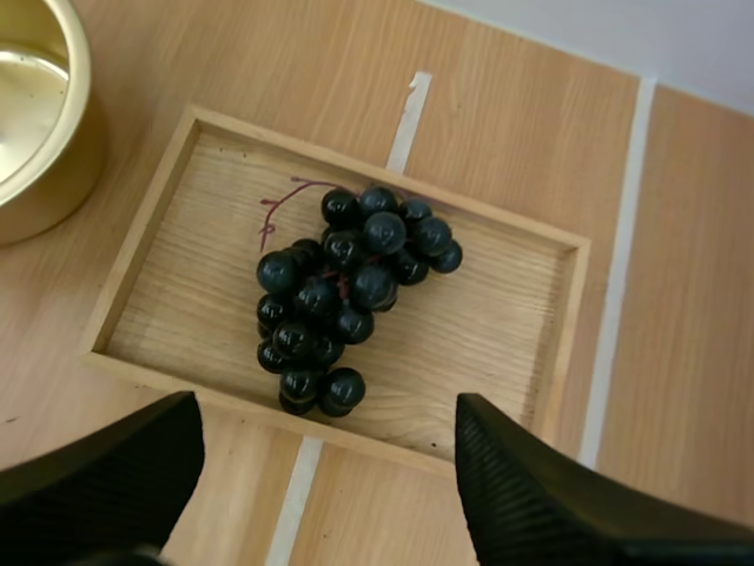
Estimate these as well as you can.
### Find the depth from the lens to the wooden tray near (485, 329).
0.282 meters

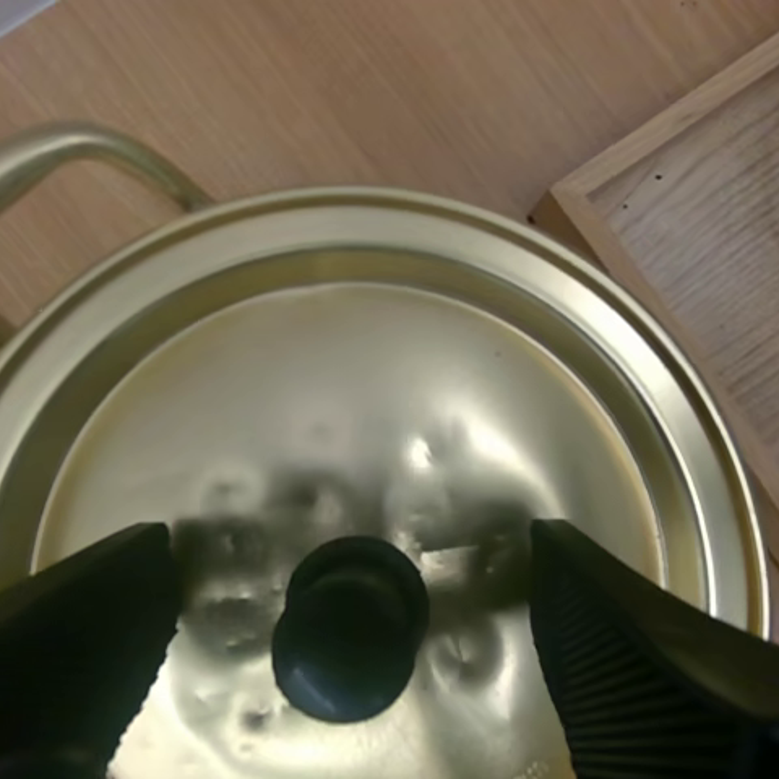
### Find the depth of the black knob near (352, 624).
0.101 meters

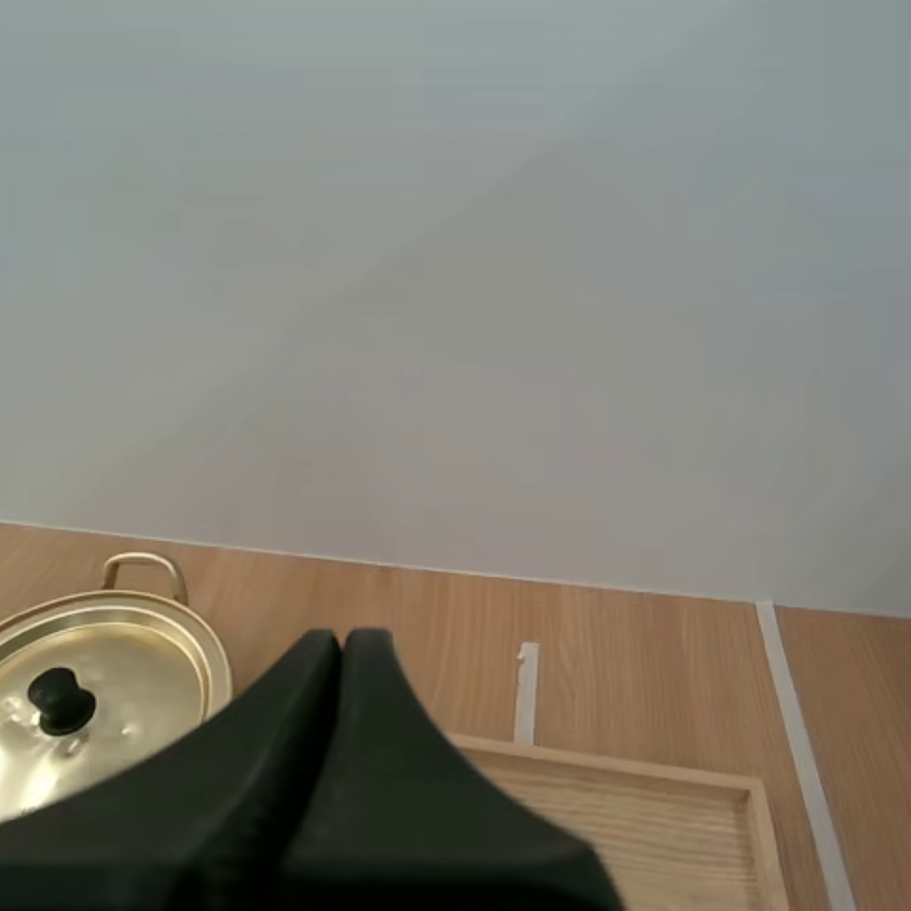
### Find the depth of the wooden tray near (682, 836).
0.391 meters

